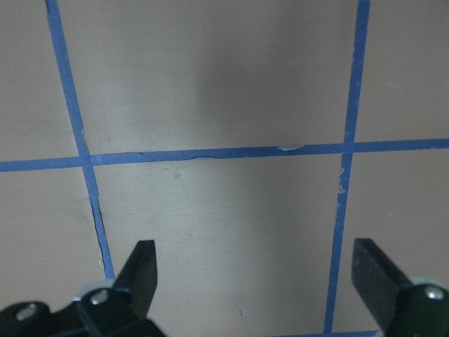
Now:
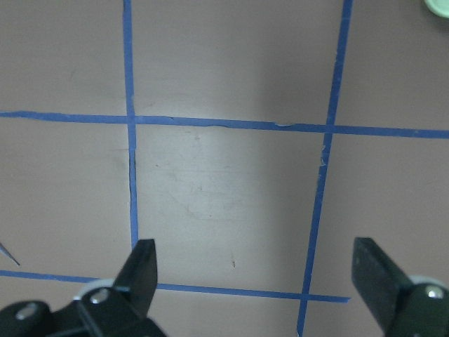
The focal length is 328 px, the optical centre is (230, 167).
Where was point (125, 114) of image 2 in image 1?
[76, 154]
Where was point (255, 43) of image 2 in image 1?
[244, 44]
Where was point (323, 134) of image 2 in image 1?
[340, 155]
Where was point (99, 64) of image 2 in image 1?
[29, 93]
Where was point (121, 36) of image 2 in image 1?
[52, 51]
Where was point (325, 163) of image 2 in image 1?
[344, 190]
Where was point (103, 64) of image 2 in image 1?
[34, 92]
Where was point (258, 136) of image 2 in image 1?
[258, 165]
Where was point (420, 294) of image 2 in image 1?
on the gripper
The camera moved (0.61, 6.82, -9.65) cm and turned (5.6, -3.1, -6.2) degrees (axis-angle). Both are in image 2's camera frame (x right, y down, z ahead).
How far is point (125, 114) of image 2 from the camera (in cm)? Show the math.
Match in image 1: (76, 154)
Lens distortion: small
Corrected for the turn = (76, 154) rotated by (-5.6, 3.1, 6.2) degrees = (98, 171)
Shift in y = 171 - 114 = 57 px
Pixels from centre = 171 - 167 = 4 px
Depth = (focal length × move down - pixels from centre × move ahead) / shift = (328 × 6.82 - 4 × (-9.65)) / 57 = (2236.96 - (-38.6)) / 57 = 2275.56 / 57 = 39.9 cm
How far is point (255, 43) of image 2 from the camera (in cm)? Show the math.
Match in image 1: (244, 44)
Lens distortion: small
Corrected for the turn = (244, 44) rotated by (-5.6, 3.1, 6.2) degrees = (272, 82)
Shift in y = 82 - 43 = 39 px
Pixels from centre = 82 - 167 = -85 px
Depth = (focal length × move down - pixels from centre × move ahead) / shift = (328 × 6.82 - (-85) × (-9.65)) / 39 = (2236.96 - 820.25) / 39 = 1416.71 / 39 = 36.3 cm
